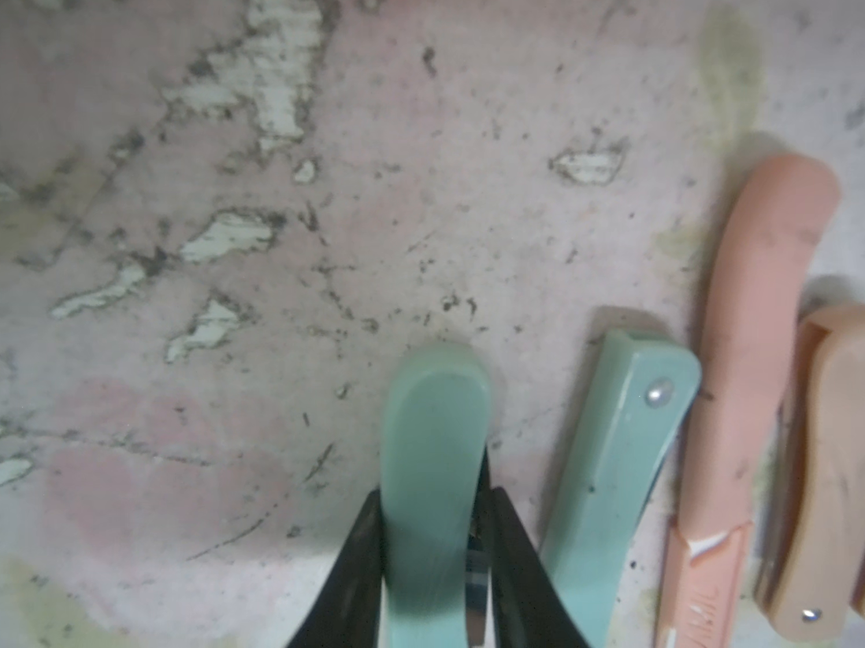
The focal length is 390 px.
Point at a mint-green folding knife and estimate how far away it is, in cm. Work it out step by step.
Pixel: (436, 404)
Endpoints: (380, 492), (475, 500)
Size in pixels = sqrt((475 - 380)^2 + (500 - 492)^2) = 95 px
Real size: about 2.1 cm
Distance from the camera = focal length * real size / size in pixels = 390 * 2.1 / 95 = 8.6 cm
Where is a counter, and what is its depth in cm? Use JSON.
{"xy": [190, 256], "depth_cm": 7.6}
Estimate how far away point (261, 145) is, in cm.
7.1
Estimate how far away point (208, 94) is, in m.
0.068
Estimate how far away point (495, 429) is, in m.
0.092
